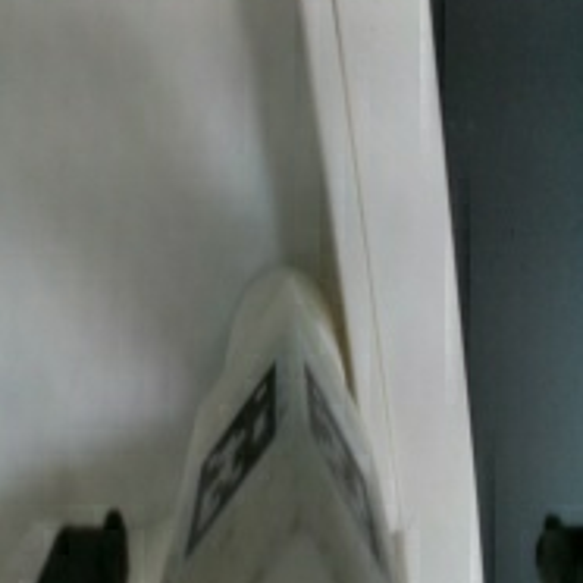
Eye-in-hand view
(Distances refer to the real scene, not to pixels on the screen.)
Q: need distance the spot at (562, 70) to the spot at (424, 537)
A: 8.4 centimetres.
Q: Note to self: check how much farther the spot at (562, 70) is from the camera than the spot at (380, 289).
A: 2.2 centimetres.
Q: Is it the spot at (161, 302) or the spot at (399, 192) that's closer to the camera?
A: The spot at (399, 192).
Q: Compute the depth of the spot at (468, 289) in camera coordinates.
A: 15.0 centimetres.
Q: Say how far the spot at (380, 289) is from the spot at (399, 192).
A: 1.4 centimetres.
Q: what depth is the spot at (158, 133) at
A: 13.5 centimetres.
